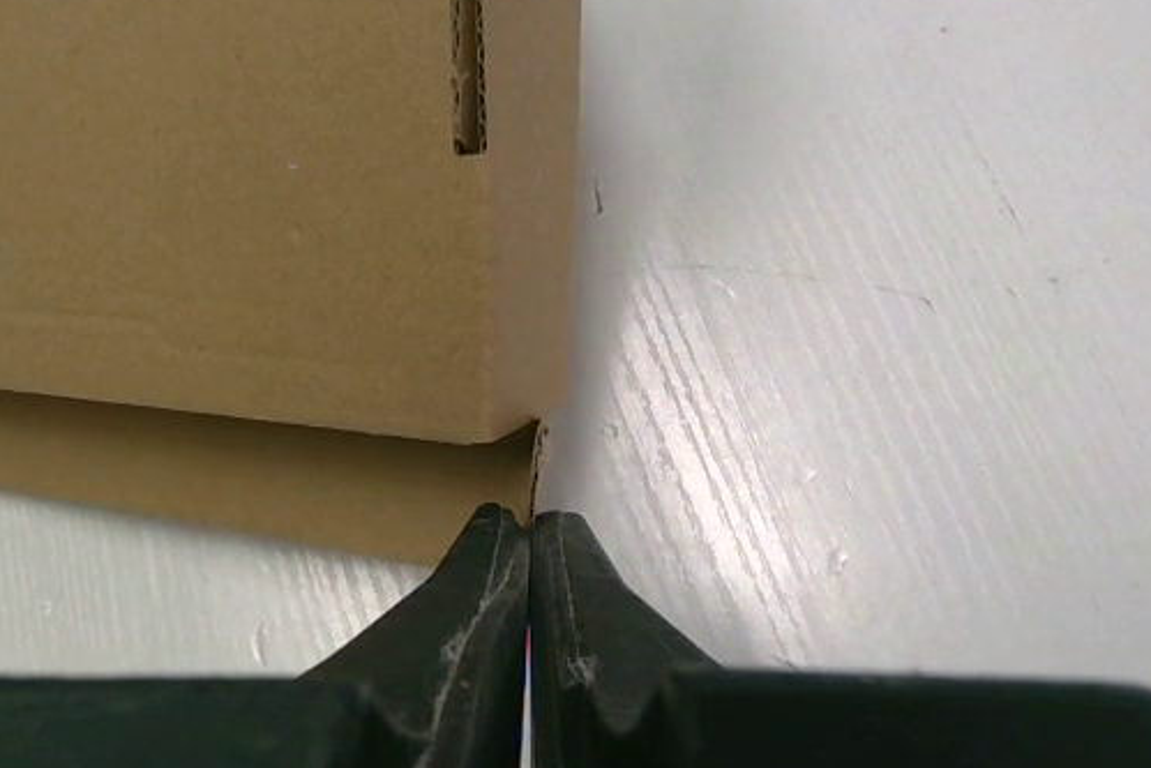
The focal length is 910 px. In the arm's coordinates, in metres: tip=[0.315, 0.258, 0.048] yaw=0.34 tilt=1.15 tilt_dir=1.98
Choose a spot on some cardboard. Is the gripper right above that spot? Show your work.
Cardboard: pixel (176, 144)
Spot straight below the gripper: (558, 562)
Offset right in the image ≈ -0.055 m
Offset up in the image ≈ 0.061 m
Image right, in the arm's axes = (cos(yaw), sin(yaw)) = (cos(0.34), sin(0.34)) = (0.943, 0.333)
Image up, in the arm's axes = (-sin(yaw), cos(yaw)) = (-0.333, 0.943)
Move = offset right × image right + offset up × image up = -0.055 × (0.943, 0.333) + 0.061 × (-0.333, 0.943) = (-0.072, 0.039) m
New position = tip + move = (0.315, 0.258) + (-0.072, 0.039) = (0.243, 0.297) m
Length of the move = √((-0.072)² + 0.039²) = 0.082 m
Lined up (within 0.02 m)? 0.082 ≥ 0.02, so no
